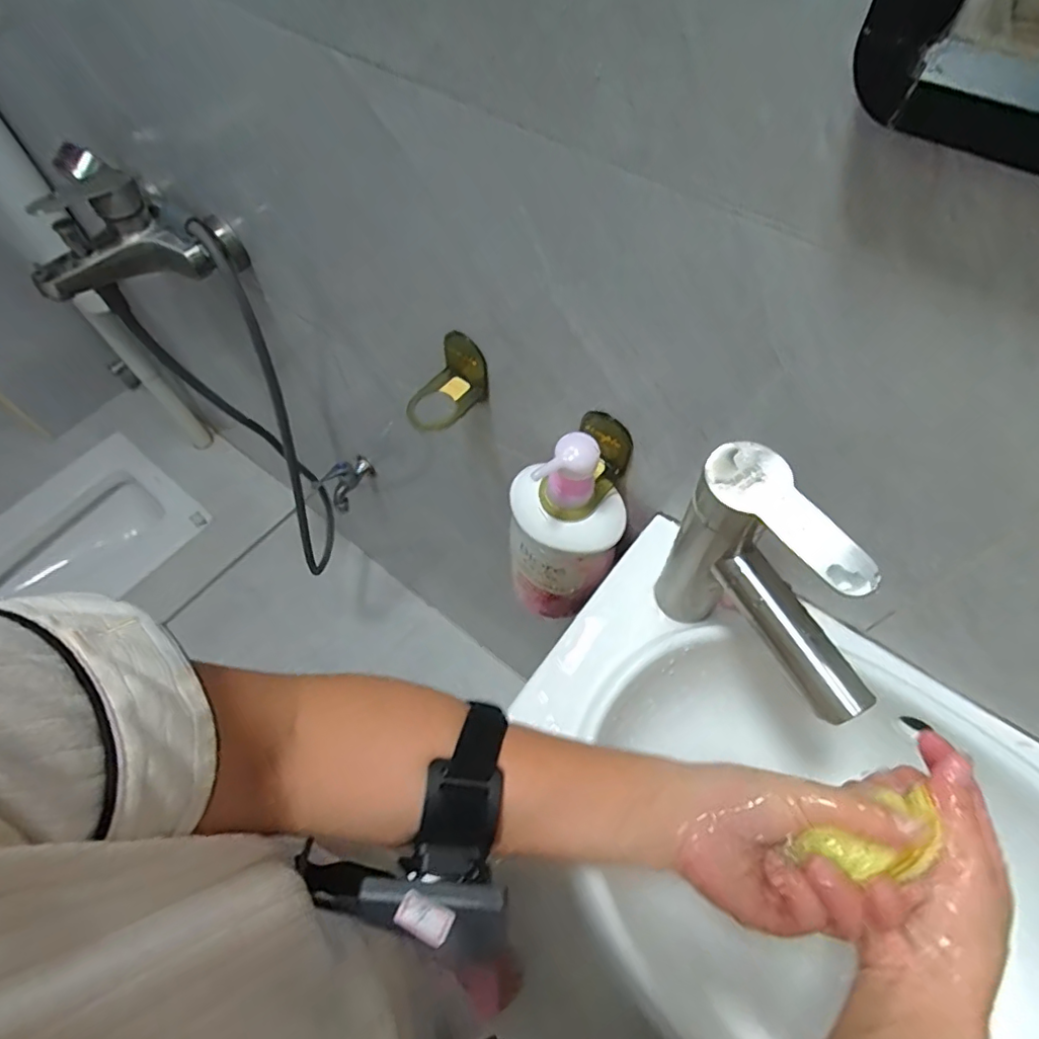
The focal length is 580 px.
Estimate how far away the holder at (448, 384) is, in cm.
50.4
